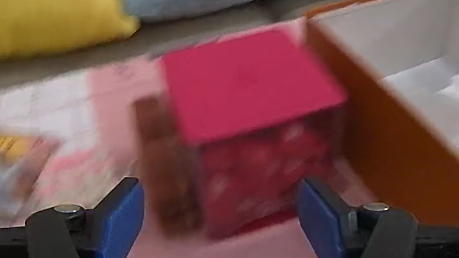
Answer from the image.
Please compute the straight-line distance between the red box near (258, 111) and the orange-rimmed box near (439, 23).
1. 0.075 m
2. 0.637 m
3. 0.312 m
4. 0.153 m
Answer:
3. 0.312 m
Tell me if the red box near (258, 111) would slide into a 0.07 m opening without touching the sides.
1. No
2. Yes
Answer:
1. No
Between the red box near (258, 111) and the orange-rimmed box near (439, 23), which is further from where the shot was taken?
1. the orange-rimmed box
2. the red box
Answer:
1. the orange-rimmed box
